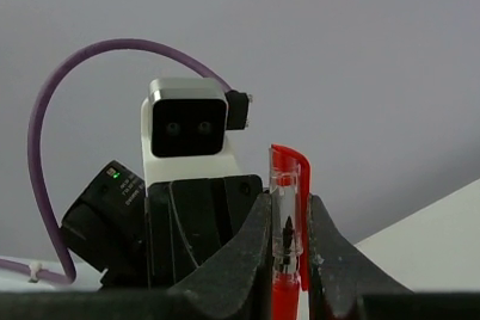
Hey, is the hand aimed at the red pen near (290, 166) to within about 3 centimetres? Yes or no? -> Yes.
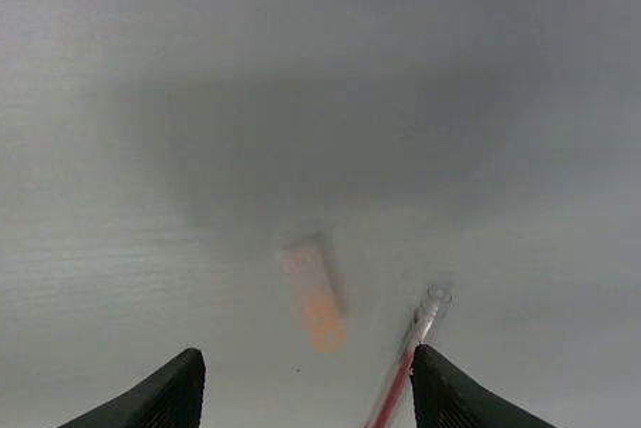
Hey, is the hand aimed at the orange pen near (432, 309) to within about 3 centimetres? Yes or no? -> No.
